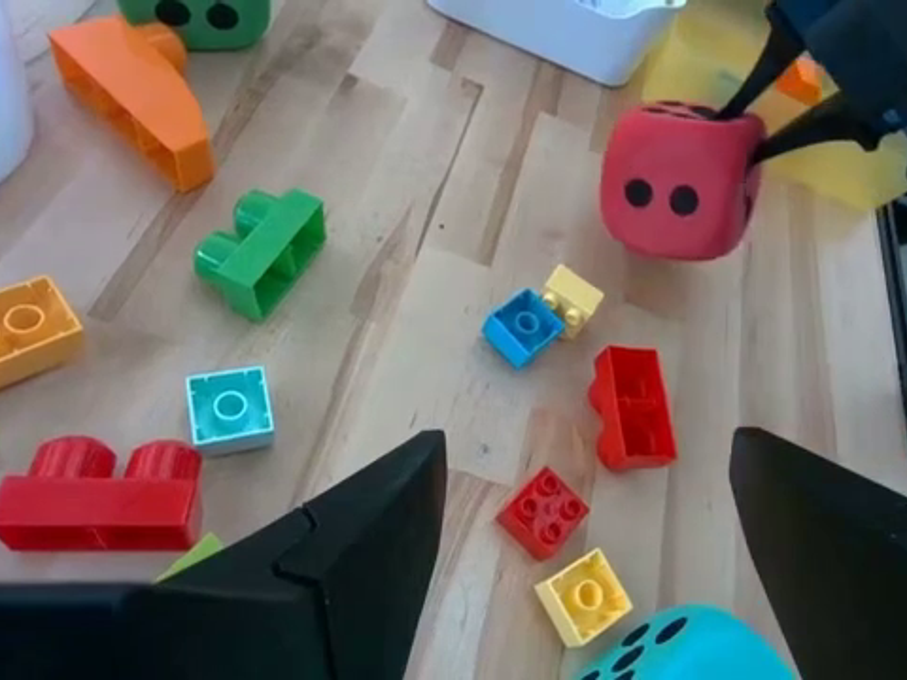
Operator: Say the move that gets the fingers lined up with the red two-stud plastic block at pixel (67,509). In centimetres, please.
Robot: left: 18.3; down: 7.6
Operator: Which side of the fingers is the blue block at pixel (524,323) on, and how far over? In centimetres, please.
Robot: left: 2.0
Operator: Is the green block at pixel (252,263) sitting left or right of the fingertips?
Robot: left
